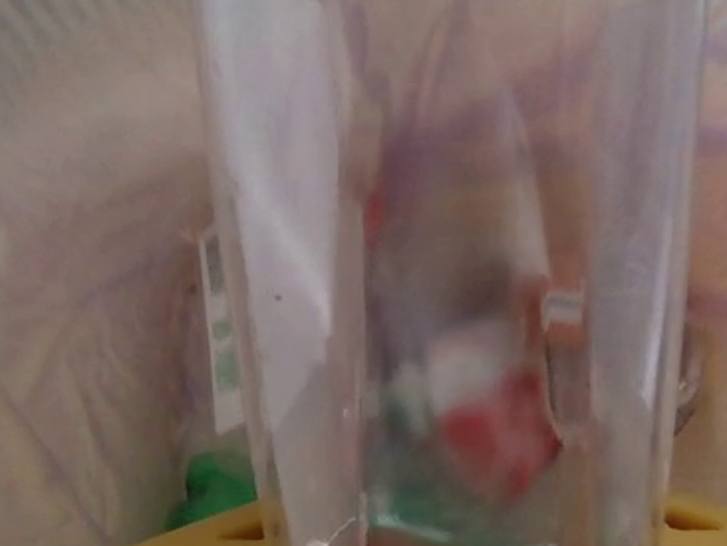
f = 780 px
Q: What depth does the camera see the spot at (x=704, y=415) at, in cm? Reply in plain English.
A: As far as I can tell, the spot at (x=704, y=415) is 24.5 centimeters from the camera.
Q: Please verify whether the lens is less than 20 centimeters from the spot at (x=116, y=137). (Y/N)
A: N
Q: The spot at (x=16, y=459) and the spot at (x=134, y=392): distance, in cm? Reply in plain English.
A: From the spot at (x=16, y=459) to the spot at (x=134, y=392) it is 8.6 centimeters.
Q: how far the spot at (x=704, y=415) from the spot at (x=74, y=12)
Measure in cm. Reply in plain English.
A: In the real scene, the spot at (x=704, y=415) and the spot at (x=74, y=12) are separated by 22.3 centimeters, point to point.
